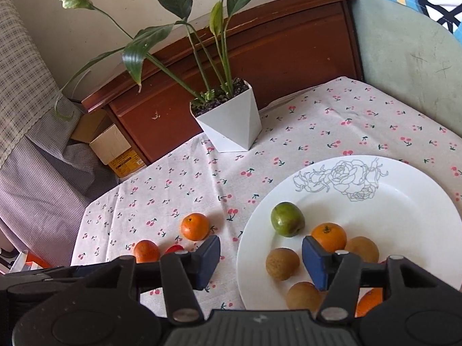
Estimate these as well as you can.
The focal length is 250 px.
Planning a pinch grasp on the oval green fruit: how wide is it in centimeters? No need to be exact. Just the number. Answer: 3
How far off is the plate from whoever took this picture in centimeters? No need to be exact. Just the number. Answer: 23
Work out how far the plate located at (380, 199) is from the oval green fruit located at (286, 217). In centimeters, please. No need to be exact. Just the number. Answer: 10
